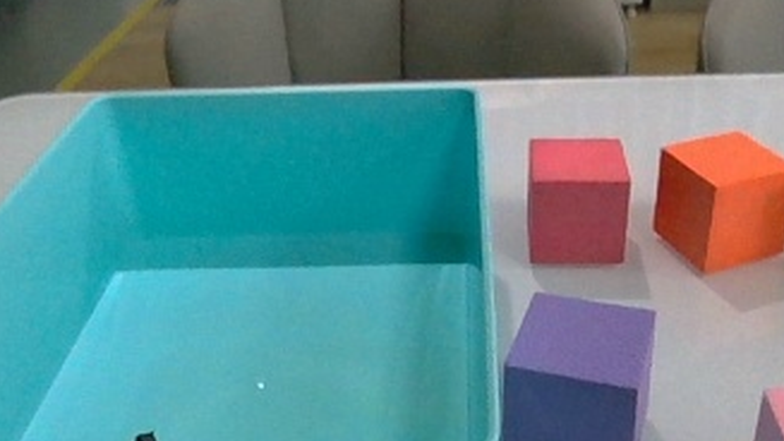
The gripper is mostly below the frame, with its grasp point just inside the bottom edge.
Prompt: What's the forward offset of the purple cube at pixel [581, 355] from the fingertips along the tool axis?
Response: 10.0 inches

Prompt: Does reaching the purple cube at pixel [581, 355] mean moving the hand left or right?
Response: right

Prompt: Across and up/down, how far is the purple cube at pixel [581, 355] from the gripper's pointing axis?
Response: 2.0 inches to the right / 7.3 inches down

